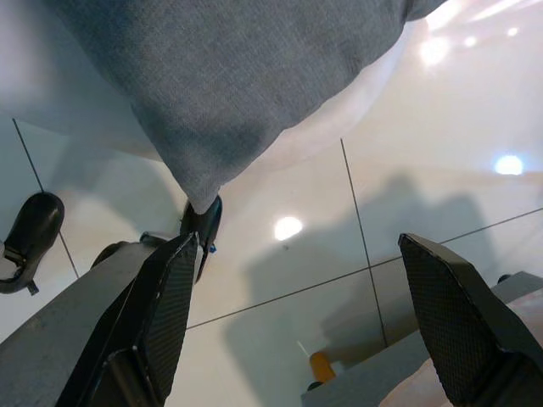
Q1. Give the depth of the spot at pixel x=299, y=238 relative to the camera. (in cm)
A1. about 68.1 cm

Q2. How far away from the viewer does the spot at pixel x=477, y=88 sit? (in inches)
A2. about 28.3 in

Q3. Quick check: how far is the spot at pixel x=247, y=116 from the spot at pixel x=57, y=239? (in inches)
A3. about 24.3 in

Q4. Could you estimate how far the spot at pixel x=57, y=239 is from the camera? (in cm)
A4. about 63.0 cm

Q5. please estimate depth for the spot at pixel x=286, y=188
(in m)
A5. about 0.666 m

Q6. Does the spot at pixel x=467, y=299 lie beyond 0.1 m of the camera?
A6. no

